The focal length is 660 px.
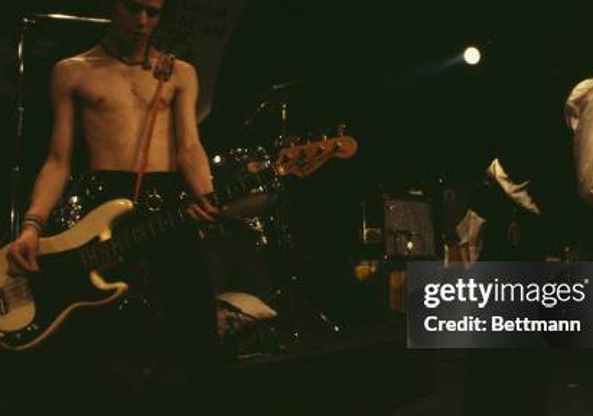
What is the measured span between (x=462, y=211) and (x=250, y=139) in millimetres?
2615

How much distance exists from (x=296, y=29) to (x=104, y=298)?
4.52 m

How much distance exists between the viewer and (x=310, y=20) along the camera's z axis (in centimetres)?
643

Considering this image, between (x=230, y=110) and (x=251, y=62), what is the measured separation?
707 mm

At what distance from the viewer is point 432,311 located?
19.6ft

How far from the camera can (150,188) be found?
96.5 inches

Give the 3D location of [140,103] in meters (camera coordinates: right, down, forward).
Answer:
(-0.59, -0.40, 2.55)

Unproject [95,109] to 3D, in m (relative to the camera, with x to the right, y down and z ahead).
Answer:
(-0.75, -0.37, 2.53)

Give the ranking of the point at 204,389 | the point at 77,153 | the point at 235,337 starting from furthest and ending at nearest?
the point at 235,337 > the point at 77,153 > the point at 204,389

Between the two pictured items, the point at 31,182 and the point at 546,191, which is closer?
the point at 546,191

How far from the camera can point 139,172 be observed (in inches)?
96.6

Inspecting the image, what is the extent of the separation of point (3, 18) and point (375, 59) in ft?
13.6

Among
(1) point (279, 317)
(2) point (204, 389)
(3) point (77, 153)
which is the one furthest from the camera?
(1) point (279, 317)

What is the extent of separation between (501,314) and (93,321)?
281 cm

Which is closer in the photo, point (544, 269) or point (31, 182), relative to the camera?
point (544, 269)

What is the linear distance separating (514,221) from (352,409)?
1987 mm

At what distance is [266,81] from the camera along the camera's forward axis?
6.18 metres

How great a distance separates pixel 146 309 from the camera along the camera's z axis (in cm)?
269

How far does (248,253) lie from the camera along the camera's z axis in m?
5.05

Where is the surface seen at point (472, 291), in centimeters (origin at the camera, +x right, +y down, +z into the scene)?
(138, 65, 514)

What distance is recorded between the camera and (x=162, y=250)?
7.70ft

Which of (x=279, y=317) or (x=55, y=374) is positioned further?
(x=279, y=317)

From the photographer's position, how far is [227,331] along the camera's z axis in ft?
13.0
